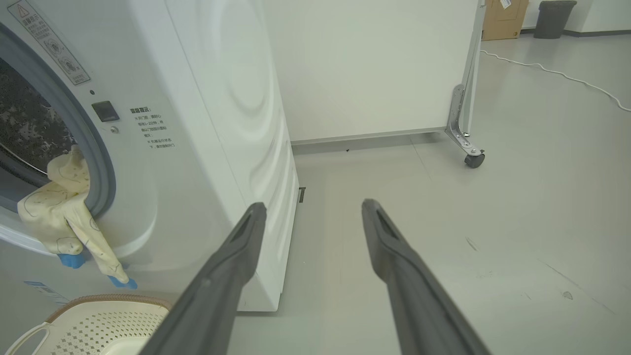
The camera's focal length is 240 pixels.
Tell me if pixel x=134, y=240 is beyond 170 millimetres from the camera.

yes

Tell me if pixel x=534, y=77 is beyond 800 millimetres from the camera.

yes

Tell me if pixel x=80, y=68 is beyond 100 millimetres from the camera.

yes

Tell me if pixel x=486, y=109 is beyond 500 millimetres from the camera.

yes

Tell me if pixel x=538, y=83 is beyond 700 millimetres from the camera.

yes

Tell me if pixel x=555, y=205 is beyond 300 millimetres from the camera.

yes

